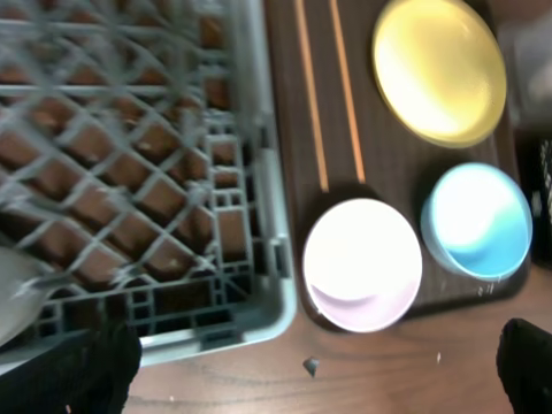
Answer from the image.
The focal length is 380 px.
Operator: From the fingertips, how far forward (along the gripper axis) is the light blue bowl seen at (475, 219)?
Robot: The light blue bowl seen at (475, 219) is 12.6 inches ahead.
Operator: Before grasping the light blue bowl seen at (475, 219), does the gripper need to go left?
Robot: Nope
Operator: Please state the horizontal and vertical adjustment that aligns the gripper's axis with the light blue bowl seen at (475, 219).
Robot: To center the light blue bowl seen at (475, 219) on the tool axis, the gripper moves 7.6 inches to the right and 5.3 inches down.
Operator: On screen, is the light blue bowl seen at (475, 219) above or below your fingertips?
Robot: In the image, the light blue bowl seen at (475, 219) is above the fingertips.
